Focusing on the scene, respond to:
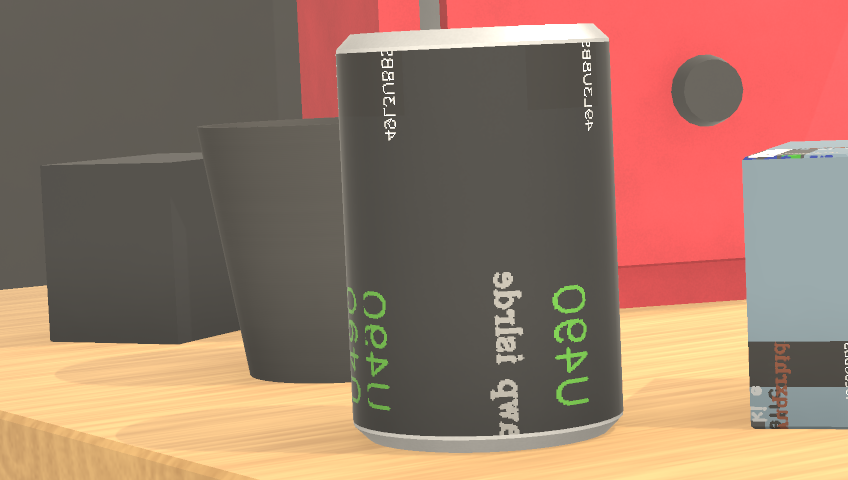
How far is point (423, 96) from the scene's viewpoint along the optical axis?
579 mm

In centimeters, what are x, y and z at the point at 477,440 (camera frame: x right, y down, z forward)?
(1.4, 5.2, 58.4)

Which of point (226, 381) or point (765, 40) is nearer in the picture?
point (226, 381)

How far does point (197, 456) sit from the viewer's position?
0.601m

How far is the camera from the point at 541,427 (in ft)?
1.920

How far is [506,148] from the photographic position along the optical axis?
578 mm

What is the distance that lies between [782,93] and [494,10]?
12.3cm

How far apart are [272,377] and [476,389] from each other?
16.7cm

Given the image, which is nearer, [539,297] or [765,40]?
[539,297]

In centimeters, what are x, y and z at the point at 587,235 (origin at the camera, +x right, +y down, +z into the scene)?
(4.3, -0.1, 59.1)

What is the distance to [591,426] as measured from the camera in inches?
23.40

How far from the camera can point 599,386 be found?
1.957 feet

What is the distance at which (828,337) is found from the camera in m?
0.597

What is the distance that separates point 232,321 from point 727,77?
21.3 centimetres

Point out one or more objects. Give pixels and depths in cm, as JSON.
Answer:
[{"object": "can", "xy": [480, 236], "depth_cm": 57.9}]

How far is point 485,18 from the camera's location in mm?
869

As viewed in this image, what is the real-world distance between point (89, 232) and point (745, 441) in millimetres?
352

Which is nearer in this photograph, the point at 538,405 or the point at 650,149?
the point at 538,405
